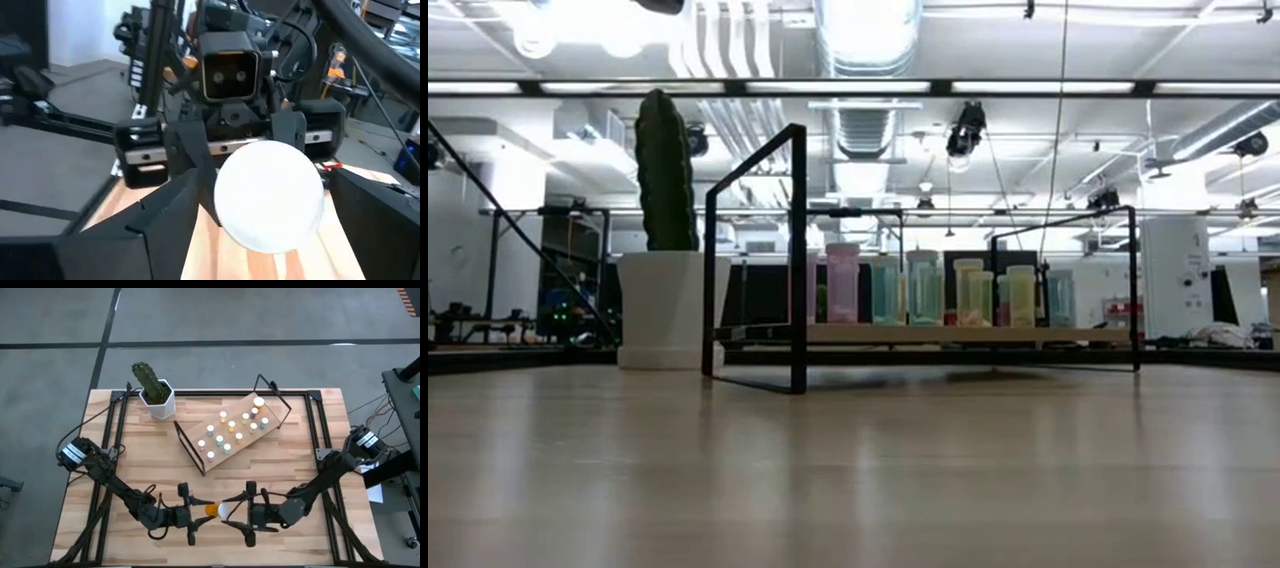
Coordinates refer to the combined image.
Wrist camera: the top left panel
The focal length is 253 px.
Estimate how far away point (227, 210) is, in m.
0.096
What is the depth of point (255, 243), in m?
0.093
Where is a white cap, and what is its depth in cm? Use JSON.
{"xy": [268, 193], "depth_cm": 9.8}
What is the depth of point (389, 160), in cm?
365.3
